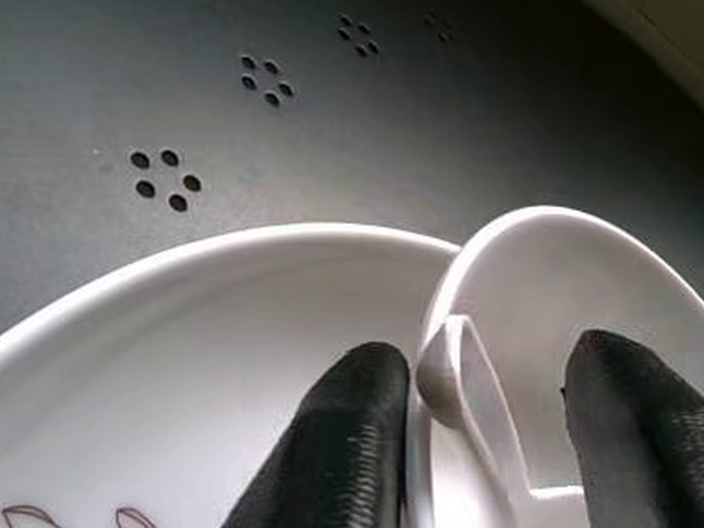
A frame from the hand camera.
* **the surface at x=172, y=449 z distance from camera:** 14 centimetres.
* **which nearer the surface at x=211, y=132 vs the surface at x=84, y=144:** The surface at x=84, y=144.
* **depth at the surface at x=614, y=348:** 9 centimetres.
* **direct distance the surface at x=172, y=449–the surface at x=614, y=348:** 9 centimetres.
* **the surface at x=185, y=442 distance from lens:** 15 centimetres.
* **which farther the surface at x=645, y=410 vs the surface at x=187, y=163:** The surface at x=187, y=163.
